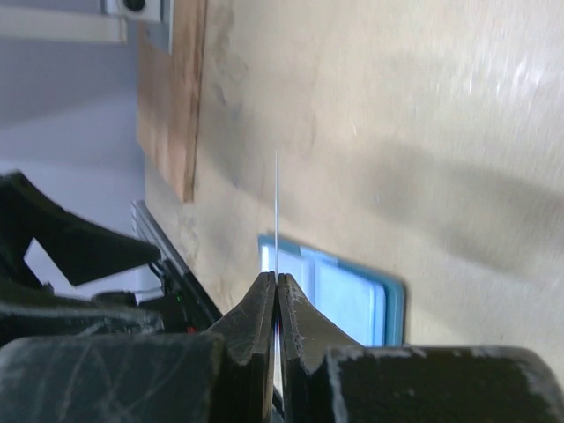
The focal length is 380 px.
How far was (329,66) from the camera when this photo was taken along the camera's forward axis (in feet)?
0.845

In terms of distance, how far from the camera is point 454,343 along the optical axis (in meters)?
0.205

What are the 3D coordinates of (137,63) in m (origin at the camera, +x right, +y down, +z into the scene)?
(-0.220, -0.225, 0.582)

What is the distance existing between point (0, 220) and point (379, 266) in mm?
253

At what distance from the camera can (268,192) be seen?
0.344m

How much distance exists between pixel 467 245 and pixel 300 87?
0.165 metres

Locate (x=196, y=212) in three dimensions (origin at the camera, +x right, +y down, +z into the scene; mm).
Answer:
(-113, 2, 504)

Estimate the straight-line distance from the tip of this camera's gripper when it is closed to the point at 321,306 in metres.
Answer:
0.149

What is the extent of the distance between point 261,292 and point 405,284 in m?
0.139

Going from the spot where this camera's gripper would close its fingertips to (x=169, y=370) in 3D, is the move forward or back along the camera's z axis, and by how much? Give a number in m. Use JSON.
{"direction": "back", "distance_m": 0.116}

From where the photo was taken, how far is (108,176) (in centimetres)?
70.4

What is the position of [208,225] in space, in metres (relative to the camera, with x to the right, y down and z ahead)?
(-0.091, 0.017, 0.473)

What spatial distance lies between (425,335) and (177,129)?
377 mm

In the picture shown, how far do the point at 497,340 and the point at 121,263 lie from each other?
0.873ft

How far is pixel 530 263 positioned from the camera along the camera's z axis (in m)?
0.167

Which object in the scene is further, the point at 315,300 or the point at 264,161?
the point at 264,161

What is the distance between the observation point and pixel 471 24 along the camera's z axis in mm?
175

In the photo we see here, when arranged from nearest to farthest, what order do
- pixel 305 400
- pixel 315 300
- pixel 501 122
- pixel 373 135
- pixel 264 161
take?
pixel 305 400
pixel 501 122
pixel 373 135
pixel 315 300
pixel 264 161

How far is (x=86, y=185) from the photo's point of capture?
2.275ft

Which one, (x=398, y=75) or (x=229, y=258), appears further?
(x=229, y=258)

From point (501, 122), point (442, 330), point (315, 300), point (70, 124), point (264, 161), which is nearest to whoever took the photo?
point (501, 122)

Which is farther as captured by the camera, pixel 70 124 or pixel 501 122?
pixel 70 124

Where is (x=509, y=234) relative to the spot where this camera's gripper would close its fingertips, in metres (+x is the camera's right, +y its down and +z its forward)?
(0.105, -0.018, 0.025)

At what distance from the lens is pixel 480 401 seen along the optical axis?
0.098 feet

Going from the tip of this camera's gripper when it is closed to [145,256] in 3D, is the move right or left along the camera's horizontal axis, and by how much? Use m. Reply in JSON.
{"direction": "left", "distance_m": 0.109}

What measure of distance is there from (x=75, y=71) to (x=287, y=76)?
0.466 m

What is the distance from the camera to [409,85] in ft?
0.680
